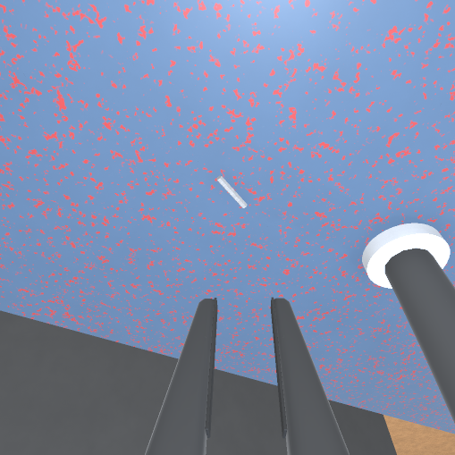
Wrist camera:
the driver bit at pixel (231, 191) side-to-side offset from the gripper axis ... Left by 0.7 centimetres.
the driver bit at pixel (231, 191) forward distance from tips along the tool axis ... 18.7 centimetres.
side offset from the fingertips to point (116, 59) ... Left by 9.6 centimetres.
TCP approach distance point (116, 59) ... 19.1 centimetres.
